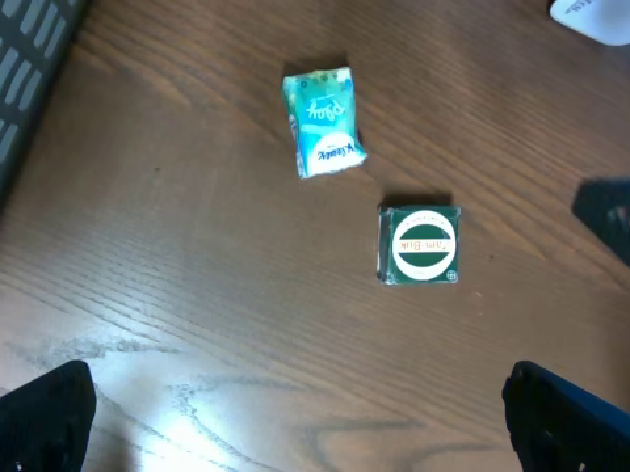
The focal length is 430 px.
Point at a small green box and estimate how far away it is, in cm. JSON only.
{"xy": [419, 228], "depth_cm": 34.2}
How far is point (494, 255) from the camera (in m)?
0.38
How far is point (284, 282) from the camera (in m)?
0.35
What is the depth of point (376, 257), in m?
0.36
